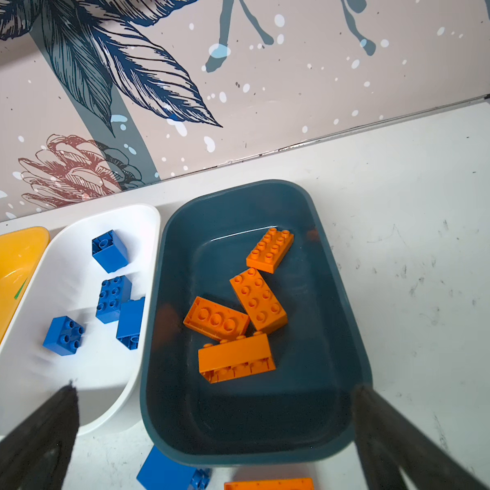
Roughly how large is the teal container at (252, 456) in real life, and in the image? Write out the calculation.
Real span ≈ 24.3 cm
Edges: (245, 184), (260, 464)
Span in the image = √((260 - 245)² + (464 - 184)²) = 280 px
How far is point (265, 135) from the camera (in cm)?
47.5
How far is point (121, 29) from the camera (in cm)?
38.3
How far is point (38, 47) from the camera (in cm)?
40.2
